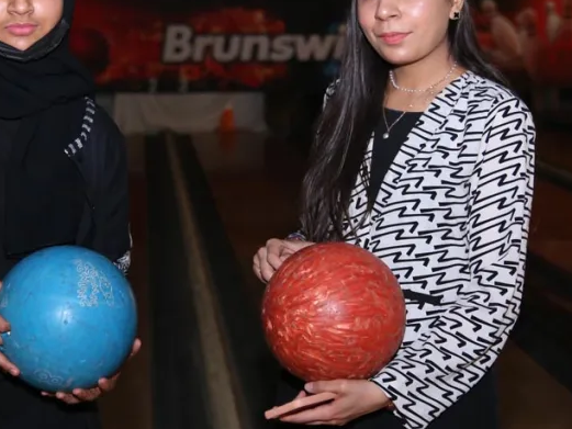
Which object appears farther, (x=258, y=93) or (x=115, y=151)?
(x=258, y=93)

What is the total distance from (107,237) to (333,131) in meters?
0.38

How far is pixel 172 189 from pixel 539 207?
250cm

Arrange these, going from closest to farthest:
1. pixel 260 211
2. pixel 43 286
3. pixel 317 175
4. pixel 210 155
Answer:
1. pixel 43 286
2. pixel 317 175
3. pixel 260 211
4. pixel 210 155

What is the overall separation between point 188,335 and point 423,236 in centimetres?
290

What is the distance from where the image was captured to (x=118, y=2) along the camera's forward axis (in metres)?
10.5

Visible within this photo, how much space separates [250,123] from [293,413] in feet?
32.1

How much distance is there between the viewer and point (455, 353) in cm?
134

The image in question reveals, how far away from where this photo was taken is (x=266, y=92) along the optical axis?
10.9 meters

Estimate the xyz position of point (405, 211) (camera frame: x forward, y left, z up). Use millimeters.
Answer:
(1395, -158, 5)

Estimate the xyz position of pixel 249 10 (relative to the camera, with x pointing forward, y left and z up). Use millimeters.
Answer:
(10826, 379, 2153)

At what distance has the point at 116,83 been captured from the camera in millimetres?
10640

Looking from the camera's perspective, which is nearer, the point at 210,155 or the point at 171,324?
the point at 171,324

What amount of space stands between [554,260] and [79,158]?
4.24 metres

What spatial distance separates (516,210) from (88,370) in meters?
0.59

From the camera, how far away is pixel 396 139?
4.85 feet

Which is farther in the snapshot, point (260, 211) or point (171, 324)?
point (260, 211)

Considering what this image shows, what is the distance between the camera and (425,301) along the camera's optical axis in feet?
4.58

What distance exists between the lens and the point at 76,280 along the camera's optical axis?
4.45 feet

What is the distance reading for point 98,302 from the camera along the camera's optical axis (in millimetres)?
1377

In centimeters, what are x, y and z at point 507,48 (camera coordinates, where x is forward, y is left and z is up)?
(1117, -235, 177)

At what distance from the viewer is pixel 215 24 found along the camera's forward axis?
1078 cm

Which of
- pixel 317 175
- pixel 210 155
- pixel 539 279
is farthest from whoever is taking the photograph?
pixel 210 155
